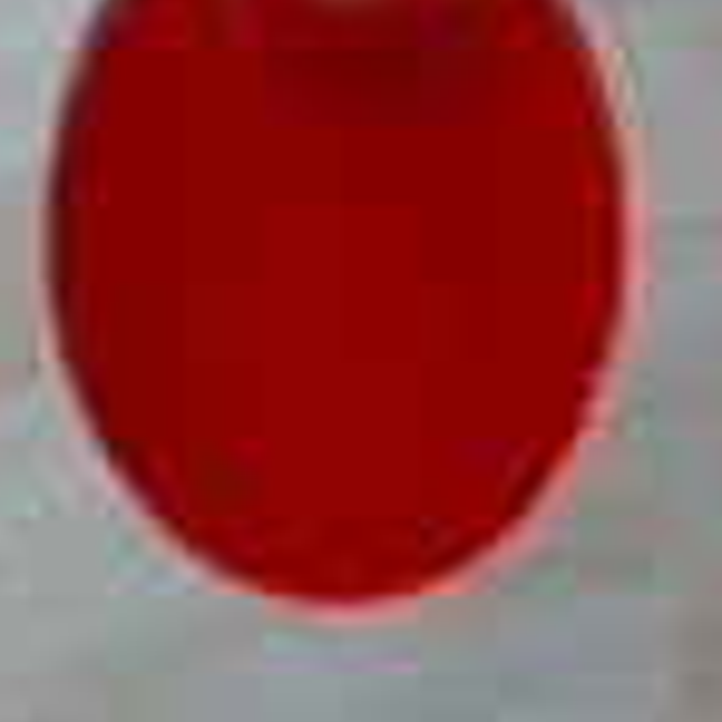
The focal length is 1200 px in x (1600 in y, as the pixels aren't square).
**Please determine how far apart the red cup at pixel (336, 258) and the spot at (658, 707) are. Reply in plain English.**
It comes to 15.6 cm.

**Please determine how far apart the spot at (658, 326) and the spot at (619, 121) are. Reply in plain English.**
It comes to 3.9 cm.

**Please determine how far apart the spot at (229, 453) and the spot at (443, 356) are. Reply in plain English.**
It comes to 3.8 cm.

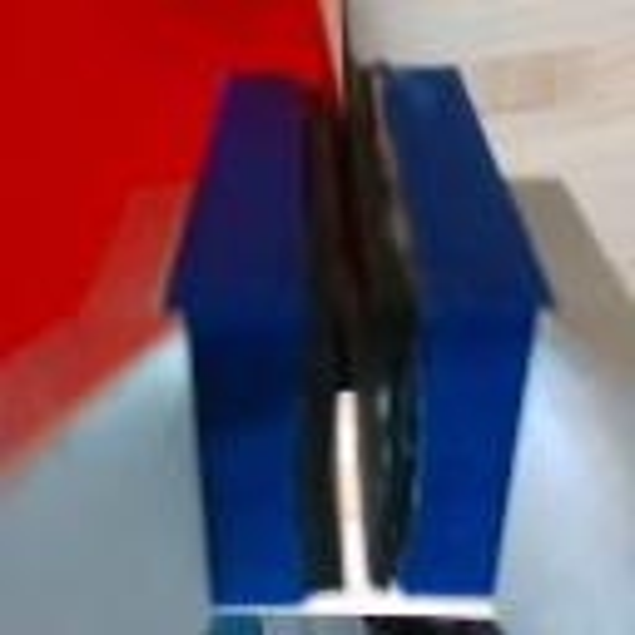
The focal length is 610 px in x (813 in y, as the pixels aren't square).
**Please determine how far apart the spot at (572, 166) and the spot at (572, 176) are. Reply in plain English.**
It comes to 0.7 cm.

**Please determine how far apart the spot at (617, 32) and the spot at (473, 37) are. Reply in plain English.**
It comes to 11.0 cm.

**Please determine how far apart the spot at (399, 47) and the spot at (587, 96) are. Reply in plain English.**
It comes to 15.6 cm.

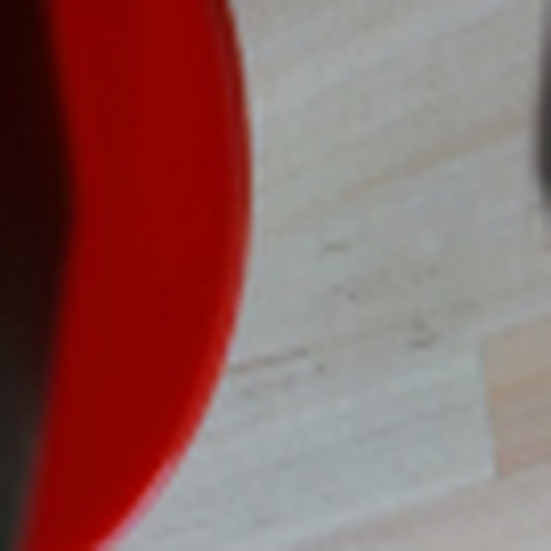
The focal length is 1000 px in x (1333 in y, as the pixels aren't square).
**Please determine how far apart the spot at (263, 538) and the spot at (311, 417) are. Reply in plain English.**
It comes to 3.4 cm.

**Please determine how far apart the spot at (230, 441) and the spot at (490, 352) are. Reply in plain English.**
It comes to 5.9 cm.

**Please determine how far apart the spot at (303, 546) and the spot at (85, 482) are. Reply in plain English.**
It comes to 15.9 cm.

